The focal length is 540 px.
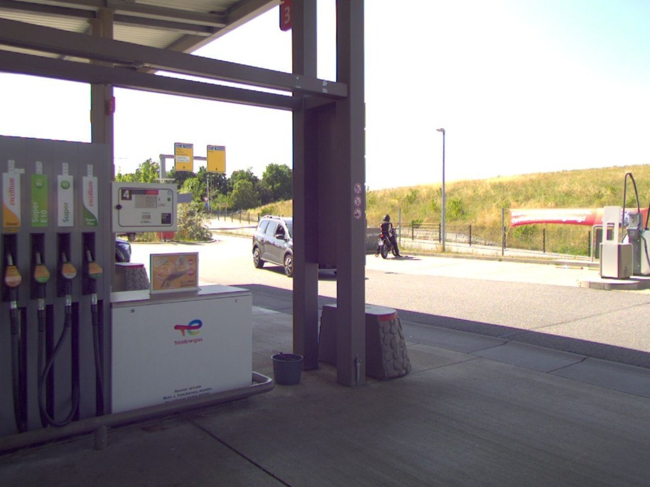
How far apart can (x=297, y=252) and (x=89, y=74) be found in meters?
2.59

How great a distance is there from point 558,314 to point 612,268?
5132 millimetres

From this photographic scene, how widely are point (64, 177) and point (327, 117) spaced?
2.82 meters

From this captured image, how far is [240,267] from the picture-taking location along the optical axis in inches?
696

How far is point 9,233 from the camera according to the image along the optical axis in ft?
11.0

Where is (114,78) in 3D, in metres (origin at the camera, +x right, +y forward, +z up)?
(-1.71, 4.20, 1.29)

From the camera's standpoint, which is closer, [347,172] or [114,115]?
[347,172]

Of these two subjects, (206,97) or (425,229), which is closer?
(206,97)

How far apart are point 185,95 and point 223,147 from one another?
5756 cm

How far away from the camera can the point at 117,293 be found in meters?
4.10

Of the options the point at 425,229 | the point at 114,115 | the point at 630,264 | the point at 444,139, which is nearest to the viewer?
the point at 114,115

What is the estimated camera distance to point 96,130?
1078 centimetres

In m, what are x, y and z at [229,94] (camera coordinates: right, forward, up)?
(-0.88, 4.90, 1.34)

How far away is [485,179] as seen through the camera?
60355mm

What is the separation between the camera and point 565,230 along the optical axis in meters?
40.8

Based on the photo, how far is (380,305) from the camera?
9.96m

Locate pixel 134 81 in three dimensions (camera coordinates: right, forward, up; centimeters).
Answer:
(-158, 431, 129)

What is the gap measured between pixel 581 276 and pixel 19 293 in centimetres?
1440

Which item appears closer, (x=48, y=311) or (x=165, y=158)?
(x=48, y=311)

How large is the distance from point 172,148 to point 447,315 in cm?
5252

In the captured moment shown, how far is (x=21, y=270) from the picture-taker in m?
3.32

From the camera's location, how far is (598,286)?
1275cm

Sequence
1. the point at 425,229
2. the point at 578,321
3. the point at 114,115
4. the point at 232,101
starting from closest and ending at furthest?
the point at 232,101 → the point at 578,321 → the point at 114,115 → the point at 425,229
